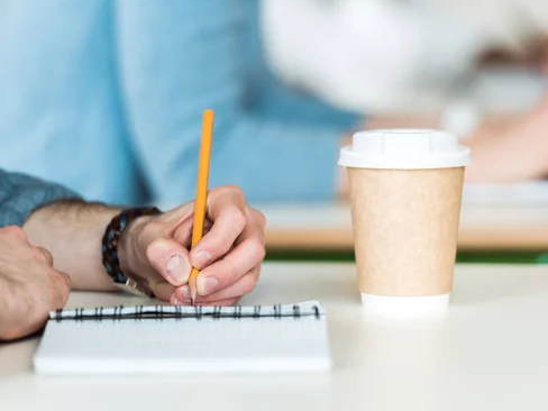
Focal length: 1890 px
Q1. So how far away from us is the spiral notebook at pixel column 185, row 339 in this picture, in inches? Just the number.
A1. 47.7

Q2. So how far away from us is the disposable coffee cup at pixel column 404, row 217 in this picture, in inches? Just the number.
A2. 52.2

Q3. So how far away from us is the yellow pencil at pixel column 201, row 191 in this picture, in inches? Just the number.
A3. 52.3

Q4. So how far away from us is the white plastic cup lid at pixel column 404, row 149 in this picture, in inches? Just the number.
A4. 52.1

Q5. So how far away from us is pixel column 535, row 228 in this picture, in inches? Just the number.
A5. 67.8

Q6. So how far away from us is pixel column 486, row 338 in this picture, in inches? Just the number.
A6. 49.3

